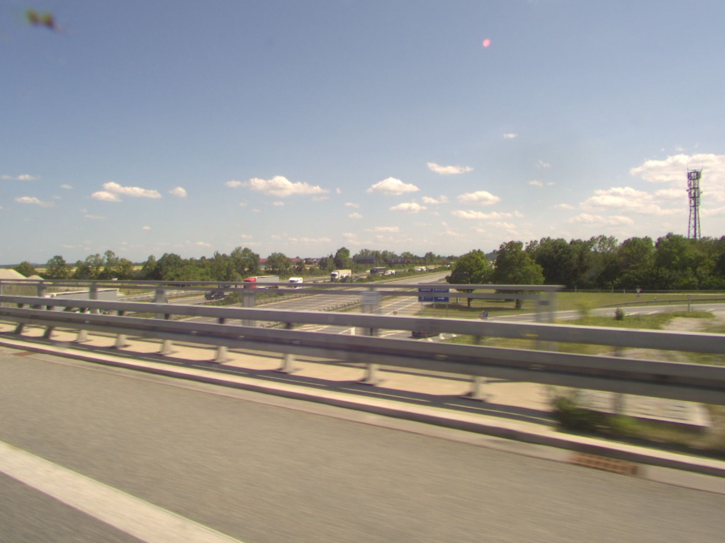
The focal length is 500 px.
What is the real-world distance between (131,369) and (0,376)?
5.82 feet

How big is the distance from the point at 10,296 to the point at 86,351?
4312mm

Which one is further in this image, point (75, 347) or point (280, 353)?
point (75, 347)

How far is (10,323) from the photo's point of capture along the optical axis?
12476 millimetres

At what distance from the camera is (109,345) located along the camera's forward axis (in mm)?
9214

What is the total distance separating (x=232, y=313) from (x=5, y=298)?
24.7 feet

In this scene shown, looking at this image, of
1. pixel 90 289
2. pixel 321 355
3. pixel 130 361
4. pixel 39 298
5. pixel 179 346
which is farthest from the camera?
pixel 90 289

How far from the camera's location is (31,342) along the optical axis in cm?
968

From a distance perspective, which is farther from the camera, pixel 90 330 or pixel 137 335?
pixel 90 330

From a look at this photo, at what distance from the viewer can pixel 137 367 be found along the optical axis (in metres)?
7.45

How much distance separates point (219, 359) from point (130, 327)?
6.66 ft

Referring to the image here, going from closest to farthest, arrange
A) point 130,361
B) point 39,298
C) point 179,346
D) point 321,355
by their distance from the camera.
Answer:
point 321,355 → point 130,361 → point 179,346 → point 39,298

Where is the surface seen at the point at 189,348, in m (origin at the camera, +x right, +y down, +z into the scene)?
(-3.09, 1.32, 8.69)

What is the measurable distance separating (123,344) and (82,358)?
33.7 inches

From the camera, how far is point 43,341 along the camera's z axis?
9716mm

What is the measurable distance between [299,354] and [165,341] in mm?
3082

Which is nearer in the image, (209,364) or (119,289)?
(209,364)

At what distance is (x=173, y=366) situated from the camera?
737 cm

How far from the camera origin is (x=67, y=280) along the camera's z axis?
11.7 metres

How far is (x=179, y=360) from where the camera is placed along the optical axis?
7763mm

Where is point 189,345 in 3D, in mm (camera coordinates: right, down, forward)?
(-3161, 1297, 8889)

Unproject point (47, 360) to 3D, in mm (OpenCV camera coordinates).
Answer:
(-5496, 1479, 8285)

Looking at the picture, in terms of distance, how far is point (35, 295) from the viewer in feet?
41.5
